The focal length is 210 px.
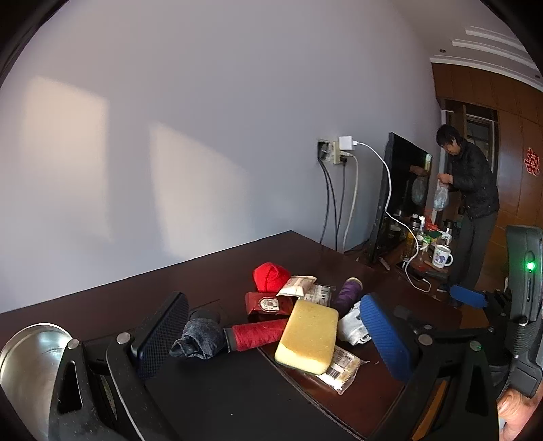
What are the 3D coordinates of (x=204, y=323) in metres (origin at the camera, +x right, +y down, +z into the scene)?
(-0.097, 0.129, 0.266)

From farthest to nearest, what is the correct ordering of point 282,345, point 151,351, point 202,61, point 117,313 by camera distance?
1. point 202,61
2. point 117,313
3. point 282,345
4. point 151,351

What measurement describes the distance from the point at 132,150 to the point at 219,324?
0.40m

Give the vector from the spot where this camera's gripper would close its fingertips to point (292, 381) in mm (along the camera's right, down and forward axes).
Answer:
(26, 164, 97)

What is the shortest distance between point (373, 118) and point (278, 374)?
1.11 m

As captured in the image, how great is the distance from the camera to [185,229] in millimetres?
491

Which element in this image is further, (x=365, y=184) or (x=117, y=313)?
(x=365, y=184)

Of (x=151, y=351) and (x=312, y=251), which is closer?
(x=151, y=351)

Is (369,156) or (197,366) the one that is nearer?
(197,366)

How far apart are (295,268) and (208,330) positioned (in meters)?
0.29

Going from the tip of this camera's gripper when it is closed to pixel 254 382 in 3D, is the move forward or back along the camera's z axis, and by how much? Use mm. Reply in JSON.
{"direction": "forward", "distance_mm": 93}

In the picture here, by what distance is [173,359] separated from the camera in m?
0.24

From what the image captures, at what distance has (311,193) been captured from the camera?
730 millimetres

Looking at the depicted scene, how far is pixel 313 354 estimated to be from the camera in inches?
8.49

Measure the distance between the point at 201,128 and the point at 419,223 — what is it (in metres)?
0.98

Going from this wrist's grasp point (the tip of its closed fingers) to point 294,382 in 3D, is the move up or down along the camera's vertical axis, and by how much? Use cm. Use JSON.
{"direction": "down", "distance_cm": 16.5}

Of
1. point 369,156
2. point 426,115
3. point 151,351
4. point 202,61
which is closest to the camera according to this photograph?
point 151,351

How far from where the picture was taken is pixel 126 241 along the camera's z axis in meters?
0.40

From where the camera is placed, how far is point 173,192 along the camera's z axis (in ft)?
1.45

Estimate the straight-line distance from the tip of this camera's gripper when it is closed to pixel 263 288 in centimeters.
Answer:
26.7

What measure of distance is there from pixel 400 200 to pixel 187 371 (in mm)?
968

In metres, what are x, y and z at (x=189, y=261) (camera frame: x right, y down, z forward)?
(-0.218, 0.076, 0.515)

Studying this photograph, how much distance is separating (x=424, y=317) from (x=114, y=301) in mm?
645

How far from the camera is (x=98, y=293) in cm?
34.9

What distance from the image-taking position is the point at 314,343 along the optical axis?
0.762ft

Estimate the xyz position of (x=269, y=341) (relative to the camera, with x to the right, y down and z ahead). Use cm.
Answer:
(-0.5, 16.1, 27.8)

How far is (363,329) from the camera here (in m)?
0.27
